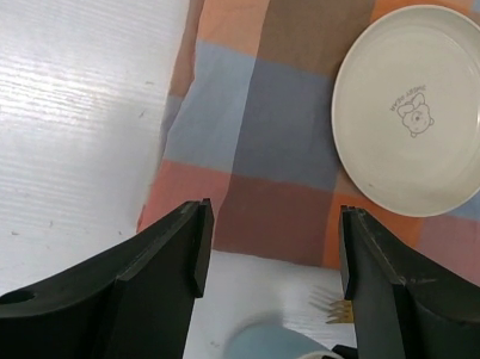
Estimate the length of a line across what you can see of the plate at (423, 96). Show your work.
Physical size ~ 19.8 cm
Edges: (421, 6), (421, 216)
Apparent size = 216 - 6 = 210 px
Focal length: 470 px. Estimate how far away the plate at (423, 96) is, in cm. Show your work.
Distance = focal length * physical size / apparent size = 470 * 19.8 / 210 = 44.3 cm
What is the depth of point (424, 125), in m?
0.46
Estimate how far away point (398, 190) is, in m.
0.46
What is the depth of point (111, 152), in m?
0.37
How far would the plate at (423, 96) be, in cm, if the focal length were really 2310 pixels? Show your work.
Distance = focal length * physical size / apparent size = 2310 * 19.8 / 210 = 217.8 cm
